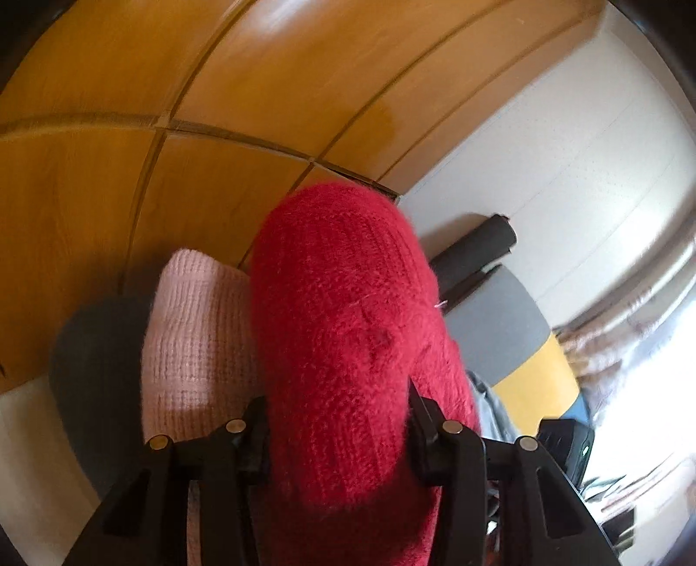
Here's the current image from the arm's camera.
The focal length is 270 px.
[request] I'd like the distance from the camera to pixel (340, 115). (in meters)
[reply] 0.432 m.
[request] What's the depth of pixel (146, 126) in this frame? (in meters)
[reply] 0.197 m.
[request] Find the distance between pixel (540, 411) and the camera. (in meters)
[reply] 0.877 m.
